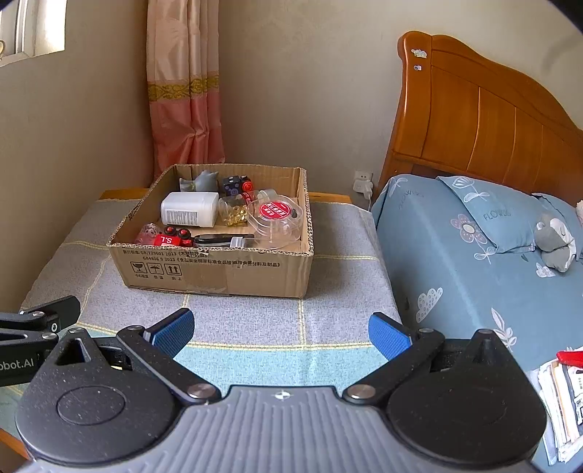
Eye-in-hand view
How much distance separates the camera from the spot at <197, 328>? Tell me briefly.

Around 30.1cm.

What is the true 3D distance from the spot at <511, 186> to the spot at <327, 124>? Tell me briefly.

95.3cm or so.

Along the viewing direction, how far away is the spot at <511, 186>? Answer in a sentence.

It's 93.9cm away.

Along the viewing direction, how far away is the spot at <391, 221>? Answer in a sentence.

Its depth is about 93.8cm.

What depth does the camera see the spot at <270, 150> at? Tell me briefly.

Estimated at 113.9cm.

If I drew a straight line from the spot at <320, 89> to the spot at <238, 26>, how long would it be? Answer in a sentence.

It's about 43.1cm.

If you stretched a string from the spot at <270, 150> straight to the spot at <197, 328>, how long would it be? Tell me briefly.

About 99.0cm.

For this image, determine the depth of the spot at <327, 124>. Answer in a sentence.

Its depth is about 105.6cm.

